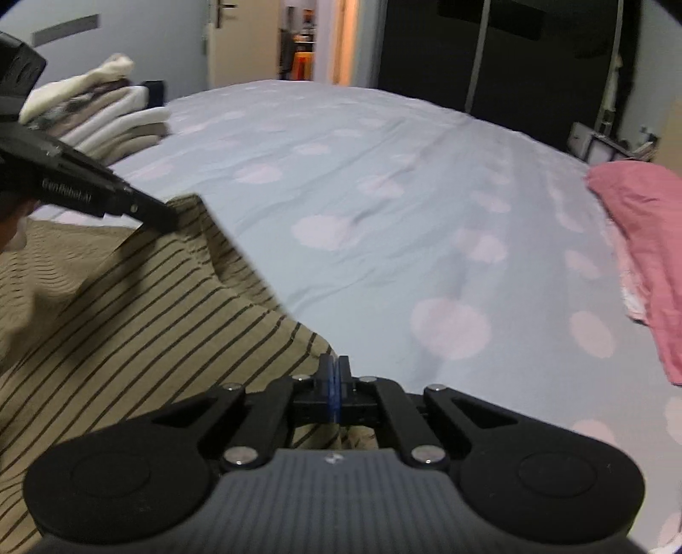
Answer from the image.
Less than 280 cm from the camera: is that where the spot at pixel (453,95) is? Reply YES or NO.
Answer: YES.
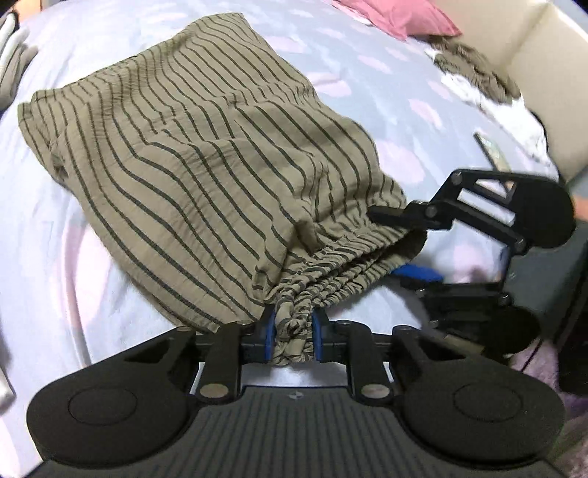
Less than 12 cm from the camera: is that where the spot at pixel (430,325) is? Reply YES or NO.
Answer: NO.
